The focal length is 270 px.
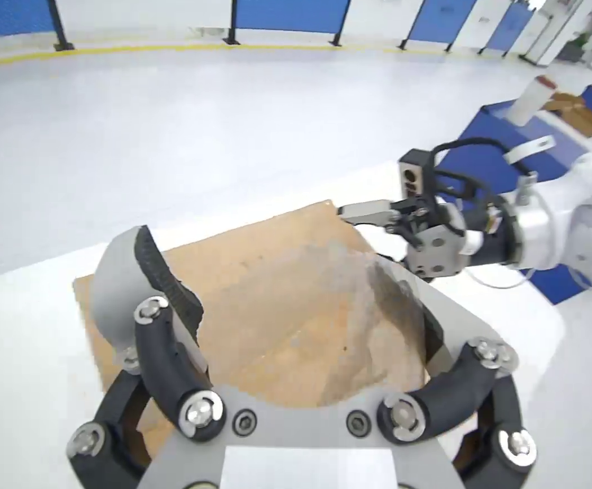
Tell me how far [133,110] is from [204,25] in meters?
1.46

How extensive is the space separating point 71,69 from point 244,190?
164.4 centimetres

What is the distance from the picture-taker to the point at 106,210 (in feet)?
3.95

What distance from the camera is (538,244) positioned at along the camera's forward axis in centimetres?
25.6

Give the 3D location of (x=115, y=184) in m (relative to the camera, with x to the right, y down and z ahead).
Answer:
(-0.888, -0.292, 1.303)

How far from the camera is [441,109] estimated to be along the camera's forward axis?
9.465 ft

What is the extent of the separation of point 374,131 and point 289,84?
0.89 m

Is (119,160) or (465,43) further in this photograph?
(465,43)

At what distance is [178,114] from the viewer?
1743 millimetres

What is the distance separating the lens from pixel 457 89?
346.1 centimetres

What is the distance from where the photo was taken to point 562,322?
0.56 metres

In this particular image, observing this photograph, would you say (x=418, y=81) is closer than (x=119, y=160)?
No

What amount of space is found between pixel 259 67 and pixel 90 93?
144.3 centimetres

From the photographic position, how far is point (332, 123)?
211.9cm

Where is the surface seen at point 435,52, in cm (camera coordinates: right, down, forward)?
(249.1, -343.1, 452.3)

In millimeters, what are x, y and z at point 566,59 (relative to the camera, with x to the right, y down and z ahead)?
(5590, -3821, 4855)

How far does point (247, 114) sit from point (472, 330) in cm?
212.9

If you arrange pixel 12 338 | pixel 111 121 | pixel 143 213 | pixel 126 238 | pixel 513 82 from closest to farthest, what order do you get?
pixel 126 238, pixel 12 338, pixel 143 213, pixel 111 121, pixel 513 82

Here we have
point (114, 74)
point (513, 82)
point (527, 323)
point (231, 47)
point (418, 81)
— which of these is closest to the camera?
point (527, 323)

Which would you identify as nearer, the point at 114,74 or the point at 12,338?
the point at 12,338

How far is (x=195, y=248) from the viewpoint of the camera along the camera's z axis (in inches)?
11.34

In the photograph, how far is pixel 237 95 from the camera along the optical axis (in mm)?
2050

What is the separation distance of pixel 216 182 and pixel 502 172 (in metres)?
1.28
